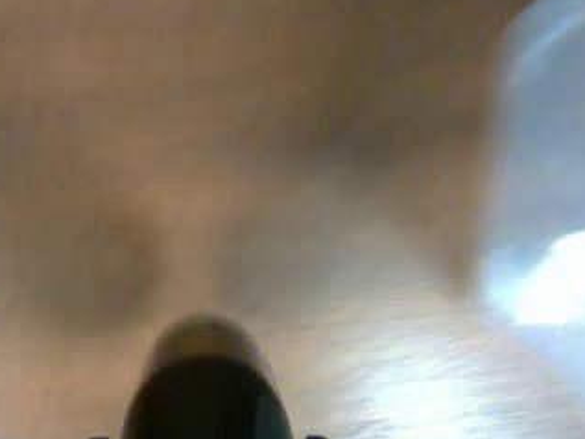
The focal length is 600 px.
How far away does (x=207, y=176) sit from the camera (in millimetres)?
181

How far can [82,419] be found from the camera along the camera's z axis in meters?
0.189

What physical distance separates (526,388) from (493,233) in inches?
2.64

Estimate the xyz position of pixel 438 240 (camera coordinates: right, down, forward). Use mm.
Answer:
(48, 8, 210)

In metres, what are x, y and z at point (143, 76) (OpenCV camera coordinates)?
(-0.043, -0.041, 0.169)

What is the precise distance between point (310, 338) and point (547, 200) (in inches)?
3.69

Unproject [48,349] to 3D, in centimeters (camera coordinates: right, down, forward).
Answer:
(-7.7, 4.1, 18.0)

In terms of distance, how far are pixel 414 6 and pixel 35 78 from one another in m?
0.112

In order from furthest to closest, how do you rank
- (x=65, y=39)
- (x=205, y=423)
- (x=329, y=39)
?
(x=329, y=39)
(x=65, y=39)
(x=205, y=423)

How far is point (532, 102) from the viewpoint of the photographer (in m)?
0.207

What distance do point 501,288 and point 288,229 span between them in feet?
0.273

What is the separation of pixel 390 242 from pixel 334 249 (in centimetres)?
1.9

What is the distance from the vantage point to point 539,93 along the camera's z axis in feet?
0.678

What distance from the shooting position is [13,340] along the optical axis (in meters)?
0.176

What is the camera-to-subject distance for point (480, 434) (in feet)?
0.781

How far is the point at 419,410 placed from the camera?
22.7 centimetres

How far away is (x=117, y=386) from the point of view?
0.622 feet

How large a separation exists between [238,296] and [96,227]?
0.166 feet

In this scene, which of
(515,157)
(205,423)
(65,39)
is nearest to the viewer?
(205,423)

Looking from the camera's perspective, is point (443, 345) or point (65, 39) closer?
point (65, 39)

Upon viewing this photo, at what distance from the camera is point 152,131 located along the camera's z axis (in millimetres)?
174

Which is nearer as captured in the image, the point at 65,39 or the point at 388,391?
the point at 65,39

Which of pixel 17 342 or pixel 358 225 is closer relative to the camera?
pixel 17 342
